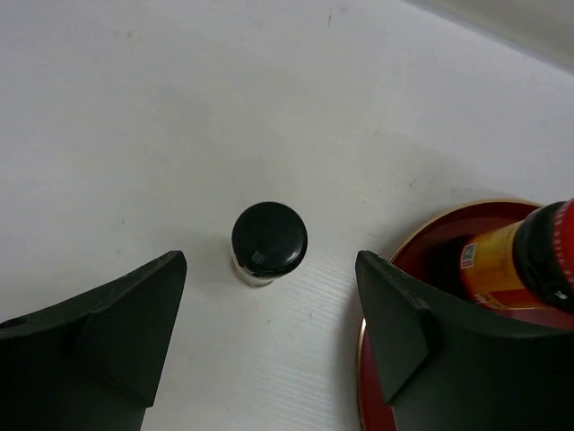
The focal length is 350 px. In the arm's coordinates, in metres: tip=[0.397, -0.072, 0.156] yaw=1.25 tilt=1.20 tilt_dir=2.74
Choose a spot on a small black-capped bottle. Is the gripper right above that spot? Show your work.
Small black-capped bottle: at (270, 233)
Where the gripper would land: (257, 272)
Gap right in the picture: about 0.007 m
Gap up in the picture: about 0.021 m
Picture right, in the arm's axes = (cos(yaw), sin(yaw)) = (cos(1.25), sin(1.25)) = (0.315, 0.949)
Picture up, in the arm's axes = (-sin(yaw), cos(yaw)) = (-0.949, 0.315)
Move = gap right * picture right + gap up * picture up = 0.007 * (0.315, 0.949) + 0.021 * (-0.949, 0.315) = (-0.018, 0.013) m
Goal = tip + move = (0.397, -0.072) + (-0.018, 0.013) = (0.379, -0.059) m
Length of the move = sqrt((-0.018)^2 + 0.013^2) = 0.022 m
Lined up (within 0.02 m)? 0.022 >= 0.02, so no
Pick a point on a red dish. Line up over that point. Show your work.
Red dish: at (477, 217)
Where the gripper would land: (257, 272)
Gap right in the picture: about 0.211 m
Gap up in the picture: about 0.068 m
Picture right, in the arm's axes = (cos(yaw), sin(yaw)) = (cos(1.25), sin(1.25)) = (0.315, 0.949)
Picture up, in the arm's axes = (-sin(yaw), cos(yaw)) = (-0.949, 0.315)
Move = gap right * picture right + gap up * picture up = 0.211 * (0.315, 0.949) + 0.068 * (-0.949, 0.315) = (0.002, 0.222) m
Goal = tip + move = (0.397, -0.072) + (0.002, 0.222) = (0.399, 0.150) m
Length of the move = sqrt(0.002^2 + 0.222^2) = 0.222 m
Already lined up (within 0.02 m)? 0.222 >= 0.02, so no
